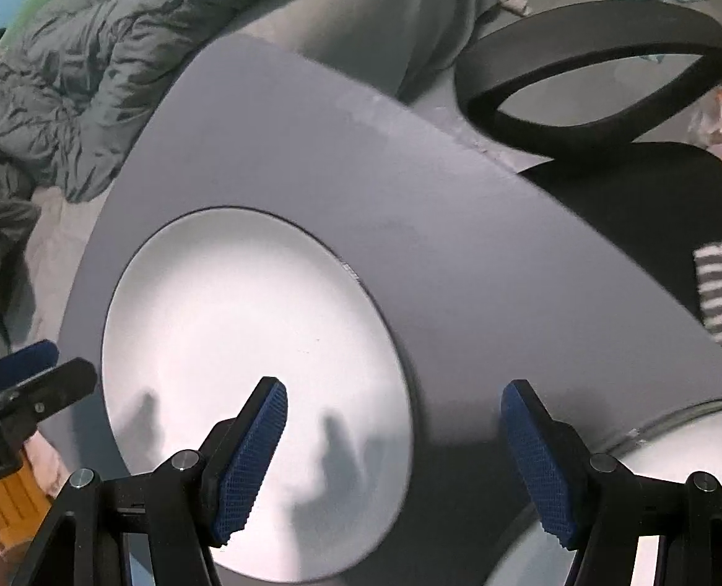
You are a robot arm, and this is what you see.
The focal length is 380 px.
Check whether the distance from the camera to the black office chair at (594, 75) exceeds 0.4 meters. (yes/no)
yes

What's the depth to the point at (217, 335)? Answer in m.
0.184 meters

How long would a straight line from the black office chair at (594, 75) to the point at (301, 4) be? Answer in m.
0.729 meters

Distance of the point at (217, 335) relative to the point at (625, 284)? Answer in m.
0.191 meters

